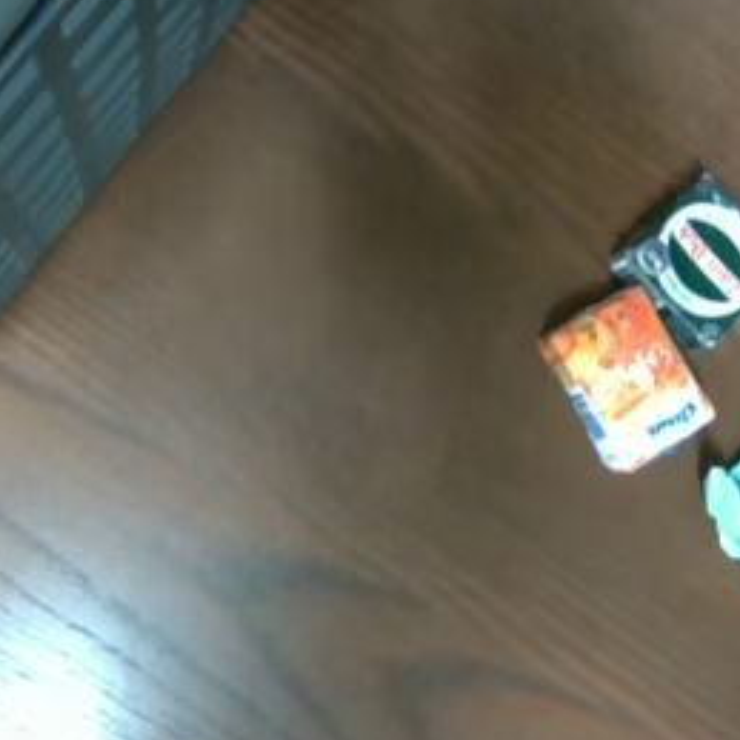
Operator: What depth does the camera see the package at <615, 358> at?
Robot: Estimated at 16.9 in.
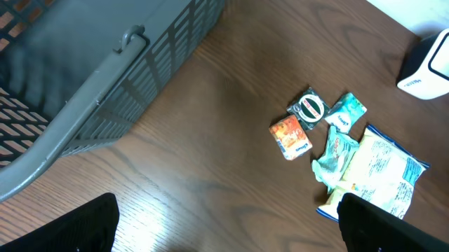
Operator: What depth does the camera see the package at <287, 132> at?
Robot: Estimated at 16.9 in.
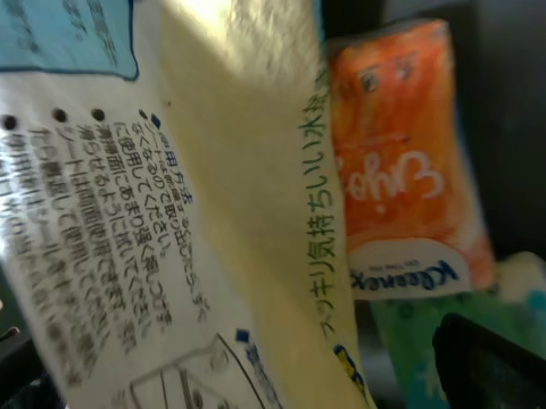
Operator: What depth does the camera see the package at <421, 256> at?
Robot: Estimated at 3.9 in.
